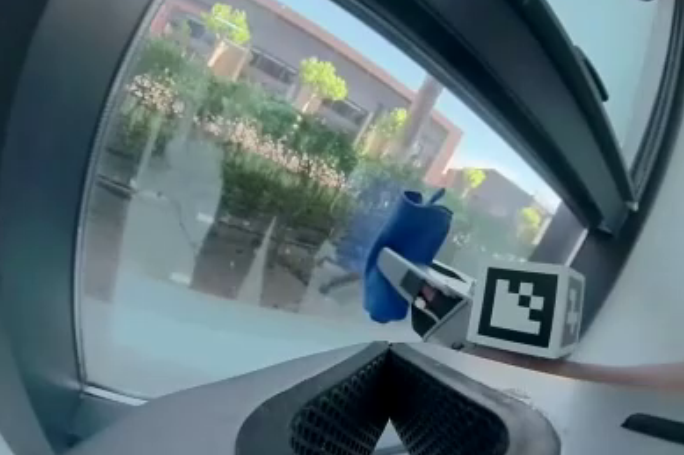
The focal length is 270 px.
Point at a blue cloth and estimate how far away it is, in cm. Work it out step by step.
Pixel: (417, 227)
Endpoints: (375, 239), (425, 264)
Apparent span = √((425 - 375)² + (264 - 239)²) = 56 px
True span ≈ 6.0 cm
Depth = focal length · true span / apparent span = 270 · 6.0 / 56 = 28.9 cm
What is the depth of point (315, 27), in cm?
23.2
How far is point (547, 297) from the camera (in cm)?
15.8
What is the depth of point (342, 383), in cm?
7.7
